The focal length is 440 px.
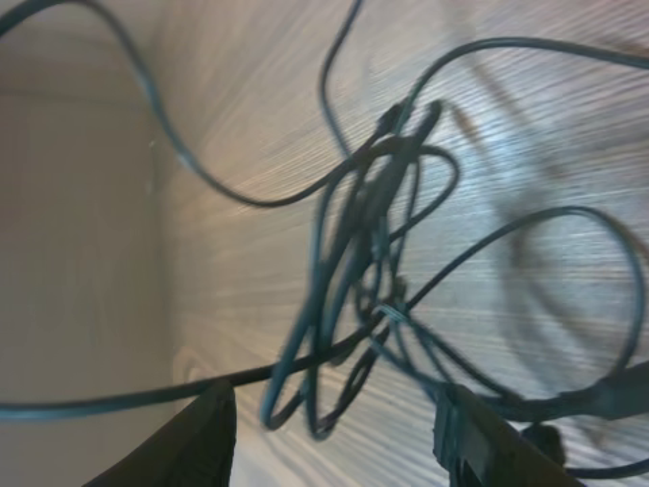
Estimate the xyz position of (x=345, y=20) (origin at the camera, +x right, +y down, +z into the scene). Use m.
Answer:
(0.014, -0.150, 0.293)

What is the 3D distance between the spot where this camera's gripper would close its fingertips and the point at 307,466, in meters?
0.327

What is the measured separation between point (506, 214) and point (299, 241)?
19.9cm

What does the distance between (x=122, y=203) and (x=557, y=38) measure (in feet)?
2.509

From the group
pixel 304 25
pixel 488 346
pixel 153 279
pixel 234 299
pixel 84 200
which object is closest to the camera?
pixel 488 346

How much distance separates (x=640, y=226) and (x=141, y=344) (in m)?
0.793

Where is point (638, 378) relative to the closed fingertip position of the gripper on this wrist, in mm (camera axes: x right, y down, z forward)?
(102, 11, 47)

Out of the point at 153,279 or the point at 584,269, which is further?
the point at 153,279

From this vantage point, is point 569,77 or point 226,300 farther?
point 226,300

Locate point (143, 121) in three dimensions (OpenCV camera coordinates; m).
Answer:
(-0.332, -0.226, 0.818)

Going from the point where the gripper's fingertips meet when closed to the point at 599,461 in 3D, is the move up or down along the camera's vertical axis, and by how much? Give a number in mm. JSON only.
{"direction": "down", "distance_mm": 52}

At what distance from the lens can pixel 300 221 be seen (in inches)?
14.35

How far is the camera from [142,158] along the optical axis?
0.812 metres

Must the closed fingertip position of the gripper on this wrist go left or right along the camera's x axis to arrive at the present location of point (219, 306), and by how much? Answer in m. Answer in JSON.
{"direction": "left", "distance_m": 0.135}

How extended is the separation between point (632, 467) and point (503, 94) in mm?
159

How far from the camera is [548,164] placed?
17.8cm

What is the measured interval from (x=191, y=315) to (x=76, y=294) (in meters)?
0.214

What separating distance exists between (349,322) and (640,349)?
0.577 feet

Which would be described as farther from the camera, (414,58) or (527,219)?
(414,58)

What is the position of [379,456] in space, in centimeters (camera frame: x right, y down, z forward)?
(3.7, 14.3, 29.2)

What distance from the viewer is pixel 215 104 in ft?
1.727

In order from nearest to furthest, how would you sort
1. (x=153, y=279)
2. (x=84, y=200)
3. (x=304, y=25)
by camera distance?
(x=304, y=25) → (x=84, y=200) → (x=153, y=279)

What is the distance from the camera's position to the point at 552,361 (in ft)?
0.597

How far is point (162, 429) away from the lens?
0.229 ft

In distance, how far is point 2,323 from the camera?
68.4 cm

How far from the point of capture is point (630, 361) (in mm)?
155

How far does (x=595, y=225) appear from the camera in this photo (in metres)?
0.163
